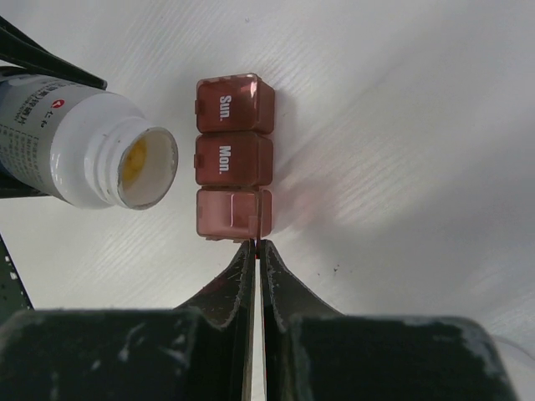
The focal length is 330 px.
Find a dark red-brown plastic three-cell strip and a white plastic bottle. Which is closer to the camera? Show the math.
Dark red-brown plastic three-cell strip: pixel (235, 104), depth ≈ 16.6 cm
White plastic bottle: pixel (77, 142), depth ≈ 11.7 cm
Compare the depths: 11.7 < 16.6
Closer: white plastic bottle
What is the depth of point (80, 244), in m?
0.266
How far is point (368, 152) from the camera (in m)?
0.160
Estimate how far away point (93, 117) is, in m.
0.121
